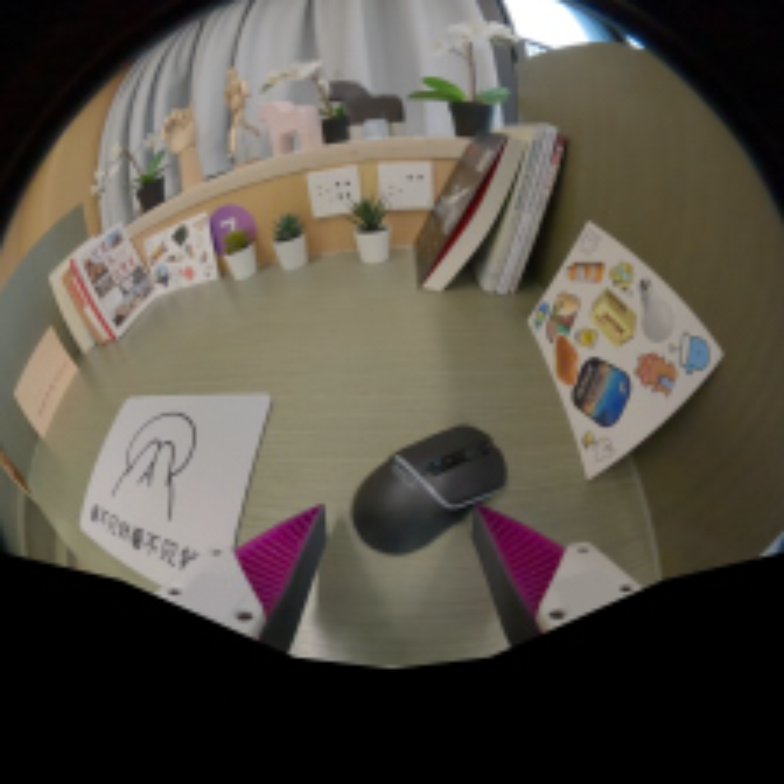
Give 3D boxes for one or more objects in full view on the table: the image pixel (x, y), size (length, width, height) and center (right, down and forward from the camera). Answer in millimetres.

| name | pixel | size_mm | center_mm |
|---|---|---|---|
| black computer mouse | [428, 488] | [105, 52, 39] | [26, 64, 191] |

